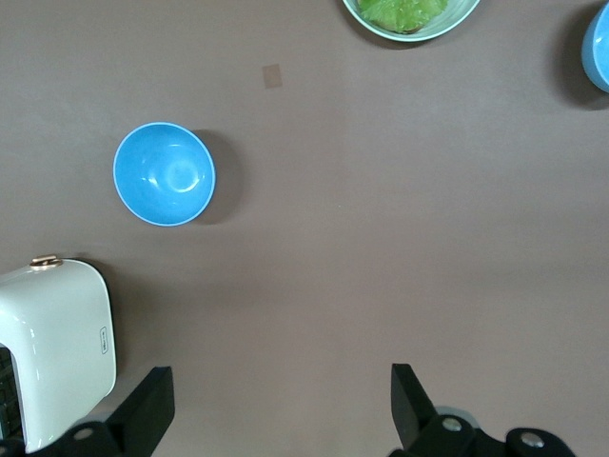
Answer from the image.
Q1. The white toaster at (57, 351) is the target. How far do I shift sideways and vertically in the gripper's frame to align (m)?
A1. 0.298 metres left and 0.109 metres down

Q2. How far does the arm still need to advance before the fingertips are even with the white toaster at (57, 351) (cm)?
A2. 27.7 centimetres

